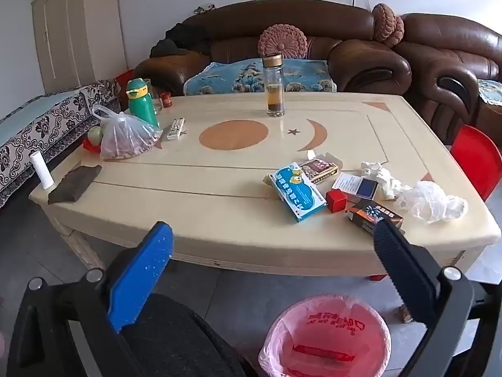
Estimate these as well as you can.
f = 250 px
Input: Would a hand coming straight in from the right edge of the frame pass the remote's horizontal position before reaching the patterned pack's?
Output: no
Input: If the photo were rotated 180 degrees, which side of the white-and-blue card at <356, 185> would the green flask be on, right or left?
Output: right
Input: Where should a robot be, left or right of the green flask, to pull it away from the side edge of the picture it's nearest?
Output: right
Input: Suppose the image is mirrored so that its left and right trade places. Is the small red box at <336, 199> then on the left or right side?
Output: left
Input: For the slowest grab of the dark cloth at <76, 183>, should the gripper parked at the left or right edge of the picture be used?
Output: right
Input: Which direction, left or right, must x grow across the image so that the white-and-blue card at <356, 185> gets a larger x than the remote?
Output: right
